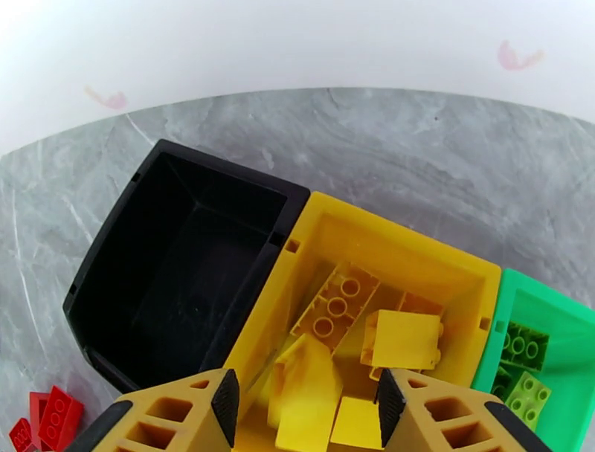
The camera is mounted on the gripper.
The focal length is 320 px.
Prompt: Robot, how far are your fingertips from the black bin at x=178, y=268? Reply in plain English.
Response: Distance from the fingertips to the black bin at x=178, y=268: 18.6 cm.

Prompt: Is my end effector aligned on the yellow bin at x=416, y=257 inside 3 cm?
Response: No

Prompt: Along the direction of approach, how far does the yellow bin at x=416, y=257 lie ahead of the tips? Use a full sentence.
Response: Ignoring sideways offset, the yellow bin at x=416, y=257 is ahead of the fingertips along the tool axis by 8.4 cm.

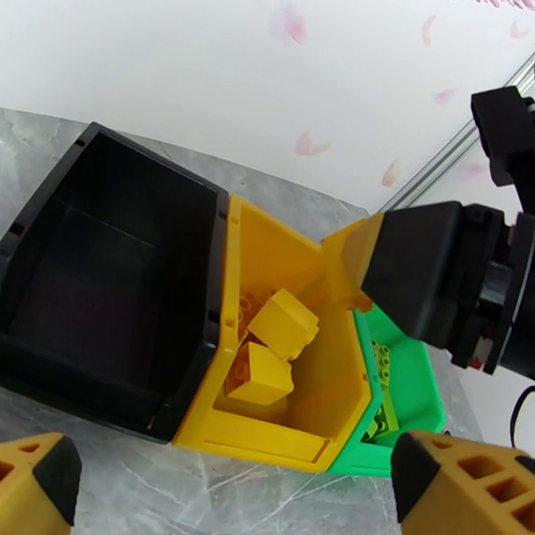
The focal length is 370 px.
Prompt: Robot, how far are your fingertips from the black bin at x=160, y=172? Reply in plain English.
Response: Distance from the fingertips to the black bin at x=160, y=172: 21.8 cm.

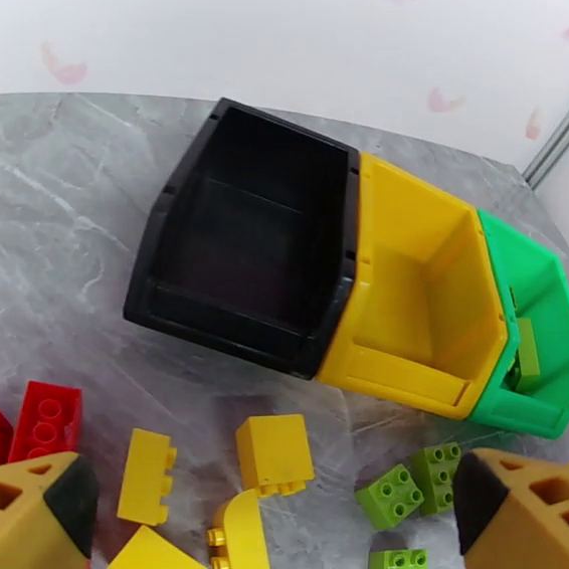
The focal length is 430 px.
Prompt: Robot, how far are your fingertips from the black bin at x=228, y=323? Tell me briefly.
Response: Distance from the fingertips to the black bin: 15.4 cm.

